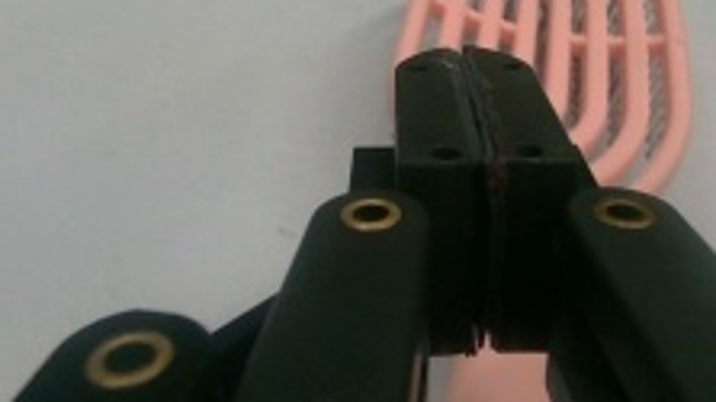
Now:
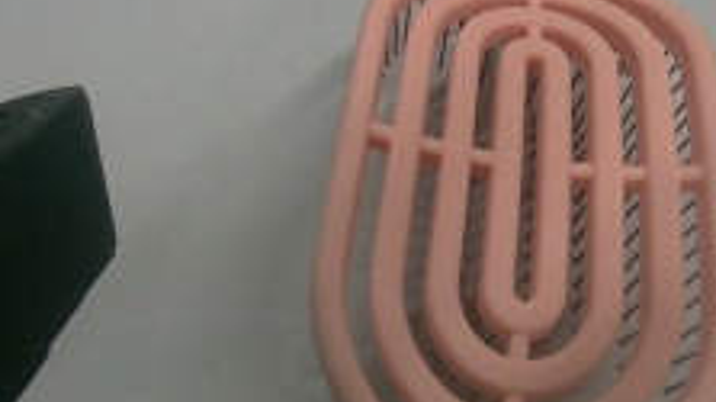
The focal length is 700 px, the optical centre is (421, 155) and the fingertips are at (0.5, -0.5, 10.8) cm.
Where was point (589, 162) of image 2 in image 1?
[583, 35]
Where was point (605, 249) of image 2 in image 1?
[595, 79]
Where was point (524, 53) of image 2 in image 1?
out of view
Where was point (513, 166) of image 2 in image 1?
[530, 35]
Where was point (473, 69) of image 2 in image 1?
out of view
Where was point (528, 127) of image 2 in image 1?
[540, 14]
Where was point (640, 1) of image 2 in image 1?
out of view
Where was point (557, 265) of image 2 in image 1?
[562, 89]
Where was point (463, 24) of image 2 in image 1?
out of view
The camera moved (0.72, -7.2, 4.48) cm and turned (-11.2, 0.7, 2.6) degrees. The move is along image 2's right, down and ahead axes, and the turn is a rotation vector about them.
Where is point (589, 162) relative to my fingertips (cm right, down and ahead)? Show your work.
Match in image 1: (583, 35)
Lens distortion: small
Without the rotation = (583, 35) rotated by (11.2, -0.7, -2.6) degrees = (574, -120)
Shift in y = -120 − 162 = -282 px
Pixels from centre = -120 − 155 = -275 px
Depth = (focal length × move down − pixels from centre × move ahead) / shift = (700 × (-7.2) − (-275) × 4.48) / (-282) = (-5040 − (-1232)) / (-282) = -3808 / (-282) = 13.5 cm
Right of the camera = (x − centre x) × depth / focal length = (589 − 421) × 13.5 / 700 = 3.2 cm
Down from the camera = (y − centre y) × depth / focal length = (162 − 155) × 13.5 / 700 = 0.1 cm
From the fingertips = (right, down, depth) − fingertips = (3.2, 0.1, 13.5) − (0.5, -0.5, 10.8) = (2.7, 0.6, 2.7) cm
Would the fingertips close on that exact spot? no
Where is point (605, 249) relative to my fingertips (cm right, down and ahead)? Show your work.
Match in image 1: (595, 79)
Lens distortion: small
Without the rotation = (595, 79) rotated by (11.2, -0.7, -2.6) degrees = (586, -72)
Shift in y = -72 − 249 = -321 px
Pixels from centre = -72 − 155 = -227 px
Depth = (focal length × move down − pixels from centre × move ahead) / shift = (700 × (-7.2) − (-227) × 4.48) / (-321) = (-5040 − (-1016.96)) / (-321) = -4023.04 / (-321) = 12.5 cm
Right of the camera = (x − centre x) × depth / focal length = (605 − 421) × 12.5 / 700 = 3.3 cm
Down from the camera = (y − centre y) × depth / focal length = (249 − 155) × 12.5 / 700 = 1.7 cm
From the fingertips = (right, down, depth) − fingertips = (3.3, 1.7, 12.5) − (0.5, -0.5, 10.8) = (2.8, 2.2, 1.7) cm
Would the fingertips close on that exact spot? no
